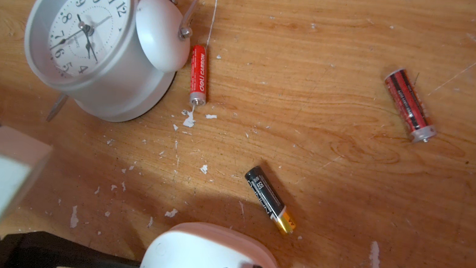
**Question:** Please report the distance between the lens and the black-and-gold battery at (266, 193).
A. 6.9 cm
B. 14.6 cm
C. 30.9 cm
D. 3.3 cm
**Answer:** B

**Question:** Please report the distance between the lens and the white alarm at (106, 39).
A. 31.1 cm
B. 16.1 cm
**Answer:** B

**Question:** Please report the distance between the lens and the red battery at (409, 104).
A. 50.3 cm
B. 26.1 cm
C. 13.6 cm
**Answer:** C

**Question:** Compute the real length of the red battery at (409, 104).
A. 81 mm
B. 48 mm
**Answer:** B

